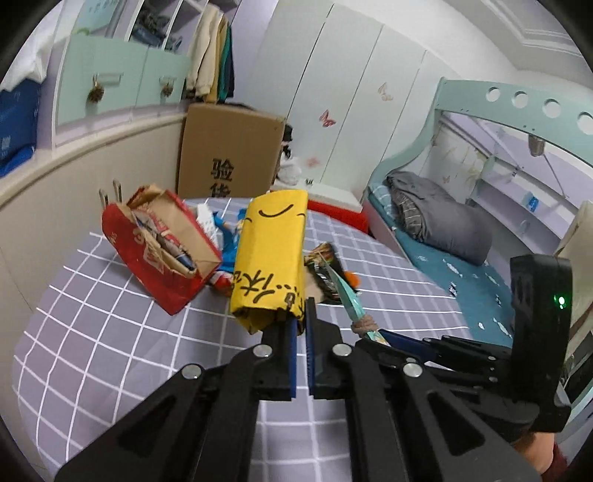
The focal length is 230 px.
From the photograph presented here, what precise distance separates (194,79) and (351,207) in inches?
50.04

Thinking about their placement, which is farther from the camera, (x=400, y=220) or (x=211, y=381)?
(x=400, y=220)

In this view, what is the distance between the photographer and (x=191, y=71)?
0.744m

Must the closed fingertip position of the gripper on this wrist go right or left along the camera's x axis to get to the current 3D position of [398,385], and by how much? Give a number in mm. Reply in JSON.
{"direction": "right", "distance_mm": 35}

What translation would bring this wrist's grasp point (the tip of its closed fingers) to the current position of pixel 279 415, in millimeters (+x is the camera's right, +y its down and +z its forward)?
(-15, 95, 11)

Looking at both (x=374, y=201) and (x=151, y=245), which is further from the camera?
(x=374, y=201)

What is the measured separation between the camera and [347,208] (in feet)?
5.073

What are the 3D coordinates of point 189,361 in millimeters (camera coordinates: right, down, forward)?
(-90, 93, 156)

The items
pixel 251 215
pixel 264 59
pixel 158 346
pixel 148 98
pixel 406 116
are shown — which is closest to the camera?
pixel 251 215

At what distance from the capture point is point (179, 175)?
0.937m

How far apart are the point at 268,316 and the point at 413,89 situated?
1.958 meters

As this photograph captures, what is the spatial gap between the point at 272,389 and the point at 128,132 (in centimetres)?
74.2

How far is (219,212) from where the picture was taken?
13.91 inches

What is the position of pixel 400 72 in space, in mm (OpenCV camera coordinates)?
(770, -1329, 1216)

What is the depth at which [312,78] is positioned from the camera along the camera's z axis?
4.162ft

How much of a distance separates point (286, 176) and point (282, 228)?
1428mm

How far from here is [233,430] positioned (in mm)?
43

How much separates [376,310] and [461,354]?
0.143m

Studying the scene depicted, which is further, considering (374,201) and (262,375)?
(374,201)

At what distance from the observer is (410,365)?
66 mm

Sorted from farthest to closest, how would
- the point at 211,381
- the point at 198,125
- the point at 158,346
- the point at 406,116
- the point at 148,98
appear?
the point at 406,116 > the point at 198,125 > the point at 148,98 > the point at 158,346 > the point at 211,381

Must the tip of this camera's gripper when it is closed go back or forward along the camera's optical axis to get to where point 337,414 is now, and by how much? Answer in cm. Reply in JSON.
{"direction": "forward", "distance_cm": 2.2}

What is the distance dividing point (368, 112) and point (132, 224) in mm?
1737

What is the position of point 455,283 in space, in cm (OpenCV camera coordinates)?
(85.8, 19.4, 102.0)

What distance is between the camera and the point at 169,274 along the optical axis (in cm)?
17.1

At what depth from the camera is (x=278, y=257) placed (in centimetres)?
10.8

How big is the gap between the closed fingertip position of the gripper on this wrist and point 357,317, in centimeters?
6.9
